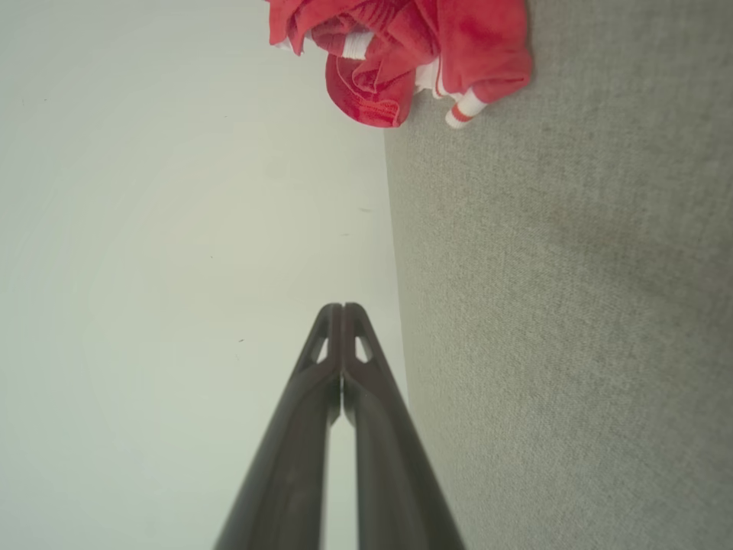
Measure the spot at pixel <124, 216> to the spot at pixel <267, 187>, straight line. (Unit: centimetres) 19.1
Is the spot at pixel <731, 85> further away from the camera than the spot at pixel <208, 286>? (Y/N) N.
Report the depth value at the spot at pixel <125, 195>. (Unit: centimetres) 46.6
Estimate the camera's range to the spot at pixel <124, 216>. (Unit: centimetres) 47.9
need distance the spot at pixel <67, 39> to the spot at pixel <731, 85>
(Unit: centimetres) 54.0
